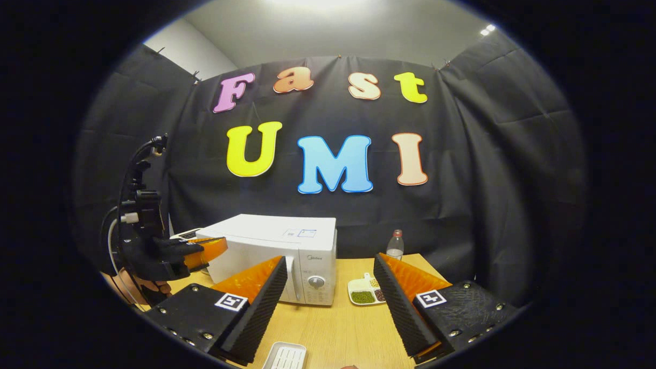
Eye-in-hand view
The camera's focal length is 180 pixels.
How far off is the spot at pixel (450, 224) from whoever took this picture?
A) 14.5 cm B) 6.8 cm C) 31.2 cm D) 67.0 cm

D

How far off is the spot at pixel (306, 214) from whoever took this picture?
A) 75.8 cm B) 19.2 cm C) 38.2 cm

A

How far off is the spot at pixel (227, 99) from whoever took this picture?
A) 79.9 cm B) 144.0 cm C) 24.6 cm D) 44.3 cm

A

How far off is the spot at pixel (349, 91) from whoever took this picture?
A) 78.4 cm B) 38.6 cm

A

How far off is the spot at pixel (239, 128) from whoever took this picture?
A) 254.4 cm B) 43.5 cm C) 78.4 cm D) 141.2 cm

C

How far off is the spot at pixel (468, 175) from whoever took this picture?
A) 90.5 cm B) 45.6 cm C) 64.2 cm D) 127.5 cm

C

